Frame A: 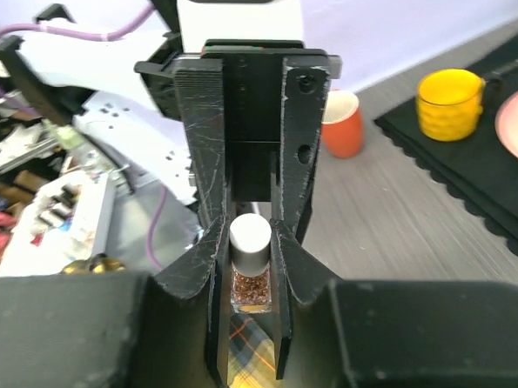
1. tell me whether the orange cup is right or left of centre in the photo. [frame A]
right
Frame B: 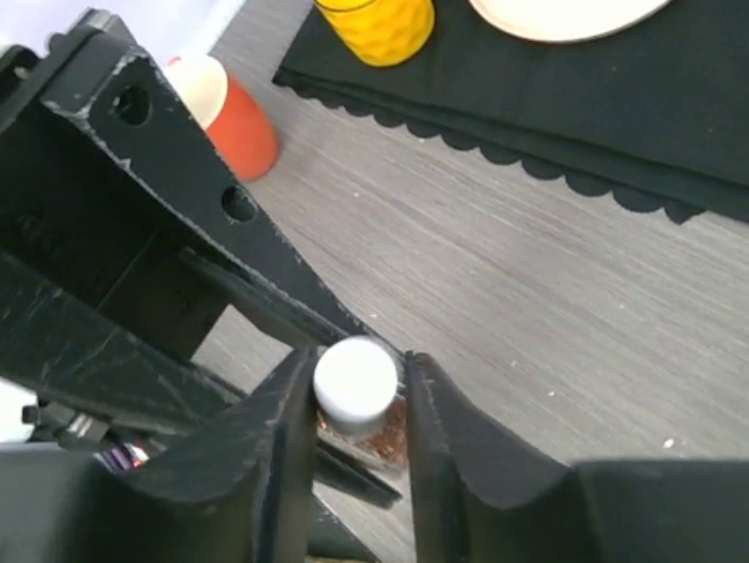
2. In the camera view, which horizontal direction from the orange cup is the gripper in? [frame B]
right
